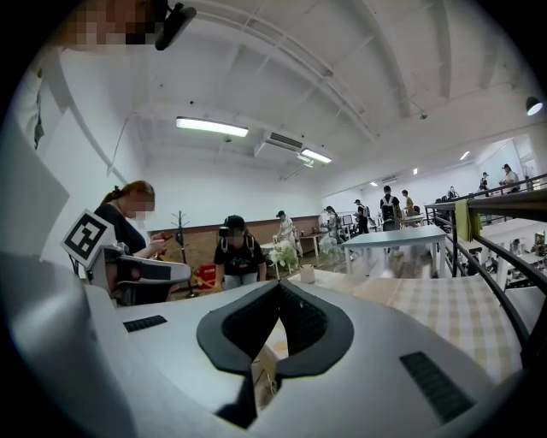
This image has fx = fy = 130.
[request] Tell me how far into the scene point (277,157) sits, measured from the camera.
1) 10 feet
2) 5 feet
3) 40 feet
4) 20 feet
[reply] 1) 10 feet
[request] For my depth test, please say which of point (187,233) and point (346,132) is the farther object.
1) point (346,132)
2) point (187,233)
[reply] 1) point (346,132)
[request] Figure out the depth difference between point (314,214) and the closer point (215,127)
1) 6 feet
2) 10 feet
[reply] 2) 10 feet
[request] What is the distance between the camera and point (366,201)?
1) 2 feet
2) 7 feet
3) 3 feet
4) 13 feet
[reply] 4) 13 feet
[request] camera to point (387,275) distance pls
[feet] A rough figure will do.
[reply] 5 feet
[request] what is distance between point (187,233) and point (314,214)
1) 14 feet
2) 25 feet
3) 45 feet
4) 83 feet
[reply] 1) 14 feet
